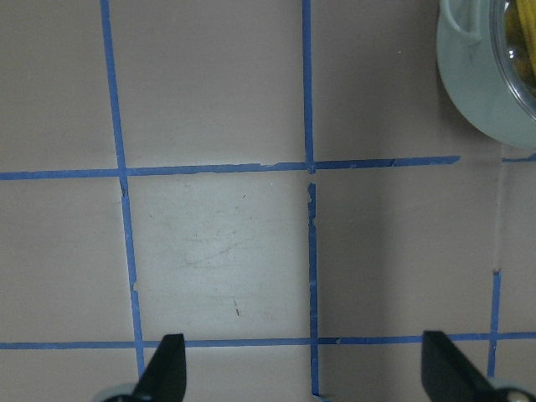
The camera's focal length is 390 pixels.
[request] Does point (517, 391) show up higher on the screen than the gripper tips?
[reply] No.
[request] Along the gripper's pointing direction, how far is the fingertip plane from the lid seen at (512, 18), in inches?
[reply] Around 10.2 inches forward.
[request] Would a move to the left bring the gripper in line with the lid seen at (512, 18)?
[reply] No.
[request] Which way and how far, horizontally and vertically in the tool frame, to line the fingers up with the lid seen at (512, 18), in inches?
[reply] Go 9.1 inches right and 8.5 inches up.
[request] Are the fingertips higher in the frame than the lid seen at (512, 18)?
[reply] No.
